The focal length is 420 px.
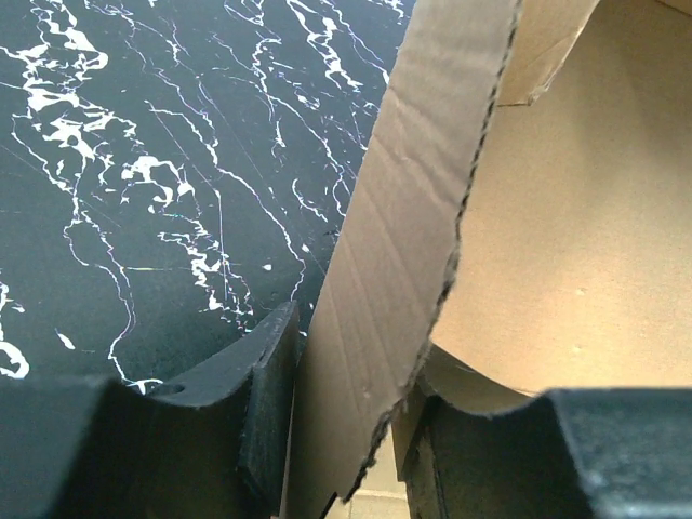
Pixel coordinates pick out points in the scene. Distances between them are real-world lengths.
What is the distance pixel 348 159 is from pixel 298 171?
41 millimetres

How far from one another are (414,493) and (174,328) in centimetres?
15.3

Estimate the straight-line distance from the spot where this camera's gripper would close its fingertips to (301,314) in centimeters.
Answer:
8.3

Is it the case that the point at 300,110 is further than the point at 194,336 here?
Yes

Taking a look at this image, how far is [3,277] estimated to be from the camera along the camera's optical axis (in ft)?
0.653

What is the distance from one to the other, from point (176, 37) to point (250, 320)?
0.258 metres

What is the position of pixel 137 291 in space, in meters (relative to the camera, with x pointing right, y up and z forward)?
(-0.106, -0.014, 0.212)

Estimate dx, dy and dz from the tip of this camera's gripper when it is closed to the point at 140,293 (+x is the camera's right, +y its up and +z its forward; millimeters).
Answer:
(-103, 4, 63)

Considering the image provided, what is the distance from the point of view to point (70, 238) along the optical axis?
0.219m

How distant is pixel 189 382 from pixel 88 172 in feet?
0.715

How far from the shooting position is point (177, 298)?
0.215 metres

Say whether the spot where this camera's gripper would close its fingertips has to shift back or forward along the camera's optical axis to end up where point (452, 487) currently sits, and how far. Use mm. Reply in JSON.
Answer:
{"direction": "back", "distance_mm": 84}

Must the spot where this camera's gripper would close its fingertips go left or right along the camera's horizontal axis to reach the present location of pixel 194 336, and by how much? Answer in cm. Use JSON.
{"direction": "left", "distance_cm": 7.4}

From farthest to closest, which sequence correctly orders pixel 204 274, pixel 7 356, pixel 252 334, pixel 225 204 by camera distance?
pixel 225 204 > pixel 204 274 > pixel 7 356 > pixel 252 334

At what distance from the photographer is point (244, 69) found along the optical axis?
0.335 meters

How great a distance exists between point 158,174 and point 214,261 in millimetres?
72

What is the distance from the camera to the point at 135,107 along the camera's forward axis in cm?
28.2

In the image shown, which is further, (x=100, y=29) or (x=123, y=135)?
(x=100, y=29)

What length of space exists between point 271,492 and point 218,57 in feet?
1.086

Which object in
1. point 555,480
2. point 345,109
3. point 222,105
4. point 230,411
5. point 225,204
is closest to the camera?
point 555,480

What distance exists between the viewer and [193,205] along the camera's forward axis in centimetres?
24.9

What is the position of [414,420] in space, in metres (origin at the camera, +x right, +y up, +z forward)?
(0.014, -0.033, 0.088)

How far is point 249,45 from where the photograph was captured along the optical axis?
1.164 feet

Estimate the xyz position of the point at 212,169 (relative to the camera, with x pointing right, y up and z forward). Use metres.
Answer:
(-0.087, 0.060, 0.269)

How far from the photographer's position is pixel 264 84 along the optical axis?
0.331m

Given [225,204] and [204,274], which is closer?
[204,274]

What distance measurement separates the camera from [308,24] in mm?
399
